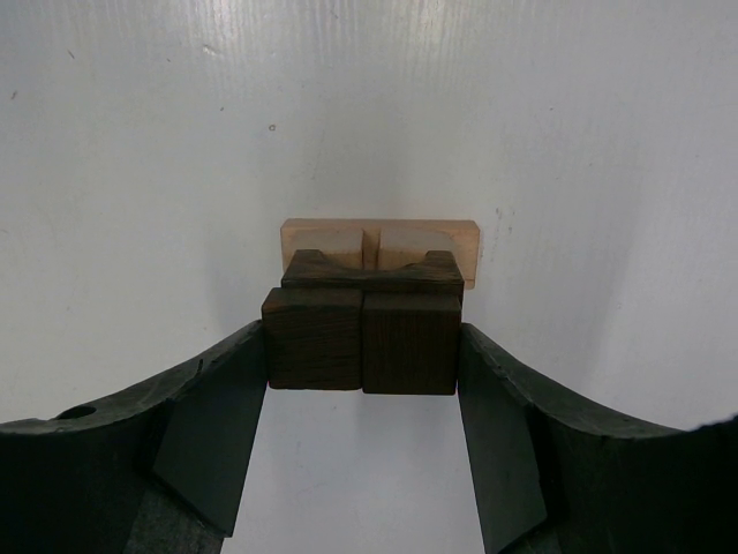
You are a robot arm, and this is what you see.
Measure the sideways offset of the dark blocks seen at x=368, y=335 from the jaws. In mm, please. 2 mm right
